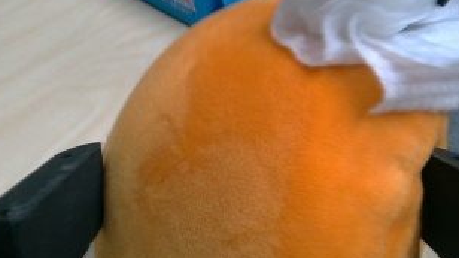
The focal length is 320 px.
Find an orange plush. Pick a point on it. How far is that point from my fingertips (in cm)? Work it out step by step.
Where the fingertips would meet: at (252, 155), depth ≈ 11.4 cm
Orange plush: at (263, 190), depth ≈ 6.7 cm
Ahead = object depth - fingertip depth = 6.7 - 11.4 = -4.7 cm
Right of the fingertips ≈ -0.2 cm
Down from the fingertips ≈ 0.4 cm
Distance = √(ahead² + right² + down²) = √((-4.7)² + (-0.2)² + 0.4²) = 4.7 cm
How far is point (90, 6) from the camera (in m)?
0.274
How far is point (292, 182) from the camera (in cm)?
6.6
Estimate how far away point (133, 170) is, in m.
0.081
